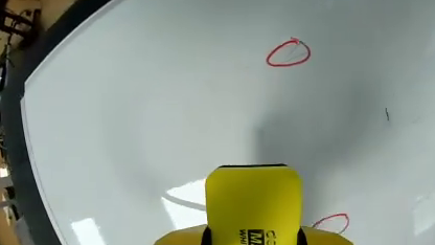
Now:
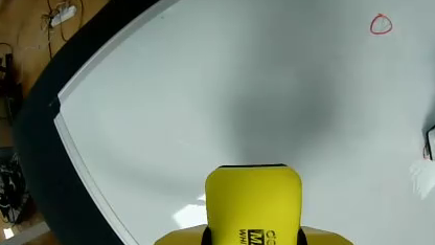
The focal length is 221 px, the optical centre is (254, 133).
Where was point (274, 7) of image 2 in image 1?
[159, 31]
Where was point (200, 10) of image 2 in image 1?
[105, 32]
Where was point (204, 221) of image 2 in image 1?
[82, 209]
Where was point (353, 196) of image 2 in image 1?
hidden
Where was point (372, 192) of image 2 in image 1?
out of view
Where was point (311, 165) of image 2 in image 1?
[153, 198]
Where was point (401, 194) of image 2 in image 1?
out of view
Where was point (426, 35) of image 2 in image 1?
[376, 73]
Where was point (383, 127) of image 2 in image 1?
hidden
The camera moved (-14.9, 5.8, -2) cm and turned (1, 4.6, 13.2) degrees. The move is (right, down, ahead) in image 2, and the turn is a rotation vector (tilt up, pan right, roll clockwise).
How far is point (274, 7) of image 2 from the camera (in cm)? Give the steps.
In image 1: (159, 31)
Lens distortion: too large to triangulate
Depth ~ 20.0 cm
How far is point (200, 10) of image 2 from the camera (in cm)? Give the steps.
In image 1: (105, 32)
Lens distortion: too large to triangulate
Depth ~ 19.7 cm
